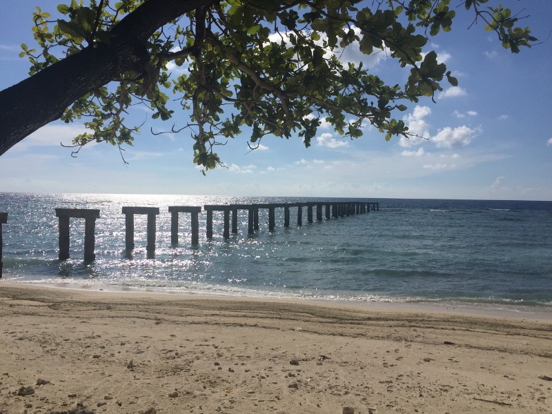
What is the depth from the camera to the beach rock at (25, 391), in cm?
301.3
